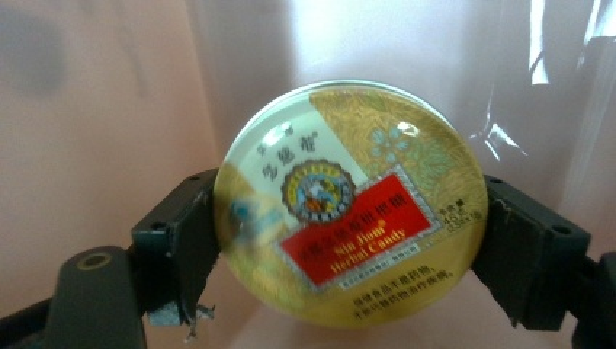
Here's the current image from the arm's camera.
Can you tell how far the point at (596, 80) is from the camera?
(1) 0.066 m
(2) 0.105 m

(2)

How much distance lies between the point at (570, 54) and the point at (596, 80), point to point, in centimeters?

1.3 cm.

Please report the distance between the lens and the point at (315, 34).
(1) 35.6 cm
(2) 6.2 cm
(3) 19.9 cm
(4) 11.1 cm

(4)

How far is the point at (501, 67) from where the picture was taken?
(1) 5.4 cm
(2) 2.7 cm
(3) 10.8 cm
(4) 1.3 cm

(3)

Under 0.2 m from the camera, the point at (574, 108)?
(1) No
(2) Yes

(2)

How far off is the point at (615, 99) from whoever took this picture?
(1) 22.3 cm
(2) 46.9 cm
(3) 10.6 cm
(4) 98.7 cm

(3)

